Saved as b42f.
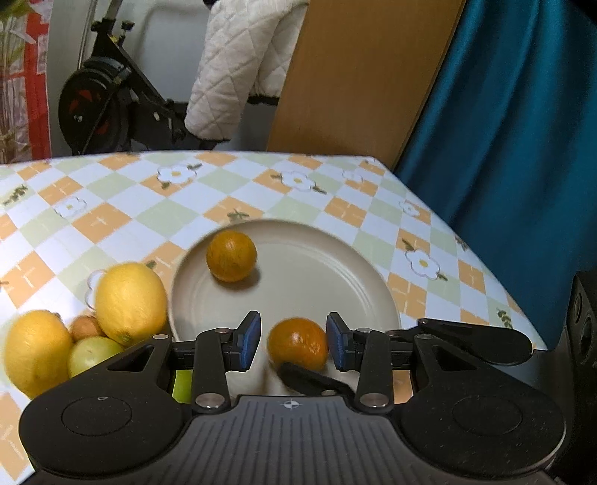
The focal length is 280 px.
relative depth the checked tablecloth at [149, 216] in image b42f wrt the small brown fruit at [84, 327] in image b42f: 130 mm
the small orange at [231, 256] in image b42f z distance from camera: 219 mm
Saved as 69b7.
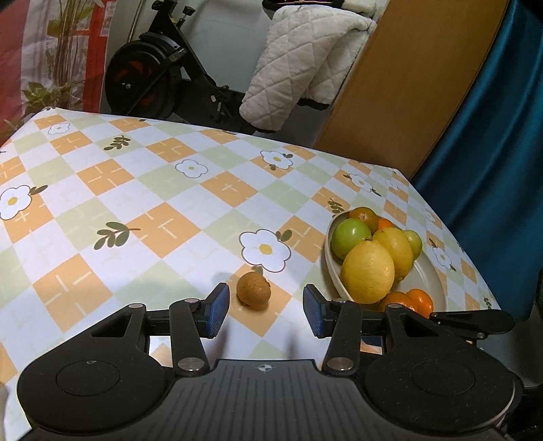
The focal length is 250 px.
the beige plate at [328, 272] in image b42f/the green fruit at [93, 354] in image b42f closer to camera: the green fruit
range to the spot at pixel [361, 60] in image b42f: 471 mm
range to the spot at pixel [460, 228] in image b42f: 549 mm
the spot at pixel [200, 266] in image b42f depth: 235 mm
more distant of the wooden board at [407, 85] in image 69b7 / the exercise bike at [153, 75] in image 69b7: the exercise bike
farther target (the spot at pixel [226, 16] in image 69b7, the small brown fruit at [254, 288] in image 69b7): the spot at pixel [226, 16] in image 69b7
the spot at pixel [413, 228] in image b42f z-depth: 404 mm
